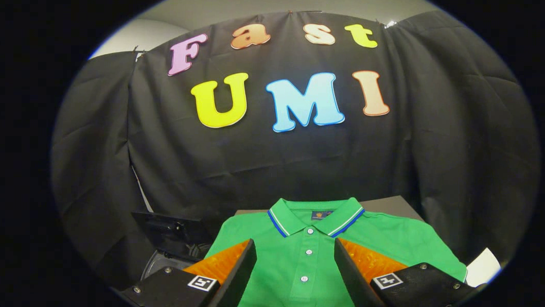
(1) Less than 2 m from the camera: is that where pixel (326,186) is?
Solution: yes
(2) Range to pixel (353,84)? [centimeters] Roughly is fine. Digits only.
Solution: 70
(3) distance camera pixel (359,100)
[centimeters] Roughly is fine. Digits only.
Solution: 71
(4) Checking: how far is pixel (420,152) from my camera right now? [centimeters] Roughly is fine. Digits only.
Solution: 59
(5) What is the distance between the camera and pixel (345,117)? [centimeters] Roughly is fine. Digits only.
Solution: 74
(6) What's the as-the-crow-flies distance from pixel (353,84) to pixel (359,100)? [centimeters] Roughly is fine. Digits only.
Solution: 10
